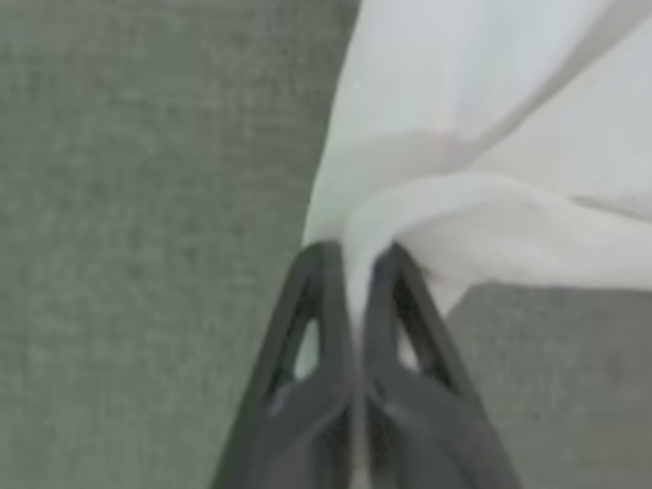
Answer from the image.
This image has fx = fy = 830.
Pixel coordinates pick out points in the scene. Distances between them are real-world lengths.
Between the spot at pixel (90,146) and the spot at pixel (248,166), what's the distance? Roughly 2.4 centimetres.
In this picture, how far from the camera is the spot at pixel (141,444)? Looks like 14.5 centimetres.
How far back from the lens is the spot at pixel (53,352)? 13.8 centimetres, roughly.
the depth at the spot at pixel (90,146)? Approximately 12.9 centimetres.
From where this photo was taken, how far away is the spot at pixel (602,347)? The spot at pixel (602,347) sits about 15.7 centimetres away.
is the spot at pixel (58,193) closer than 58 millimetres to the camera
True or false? false
